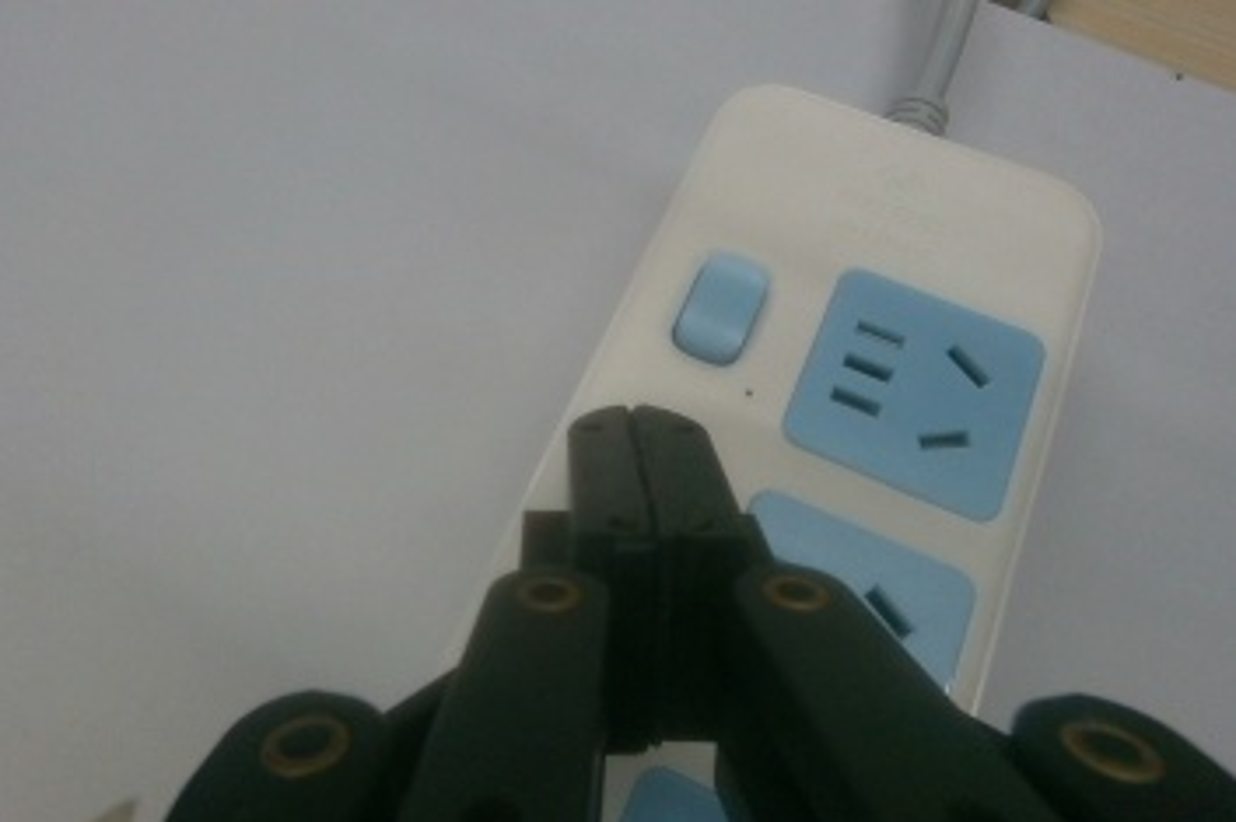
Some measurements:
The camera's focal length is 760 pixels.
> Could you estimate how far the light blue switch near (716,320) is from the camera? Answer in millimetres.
127
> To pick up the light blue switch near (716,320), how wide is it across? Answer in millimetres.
12
